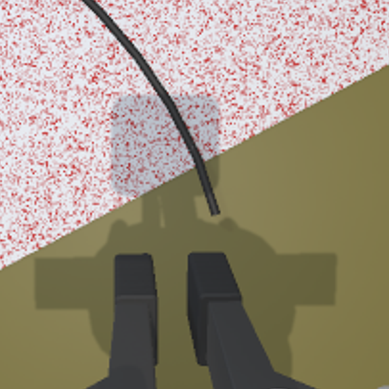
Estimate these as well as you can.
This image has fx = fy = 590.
Prompt: what is distance of the surface at (366, 45) to the camera
[A] 366mm [B] 1476mm [C] 928mm [D] 583mm
Response: A

Prompt: What's the distance from my viewpoint to the surface at (152, 194)?
[A] 214mm [B] 359mm
Response: B

Prompt: Does the surface at (223, 142) lie beyond 500mm of the camera?
[A] Yes [B] No
Response: B

Prompt: Q: distance between the surface at (152, 194) and the surface at (211, 330)?
[A] 179mm [B] 364mm [C] 255mm [D] 126mm
Response: C

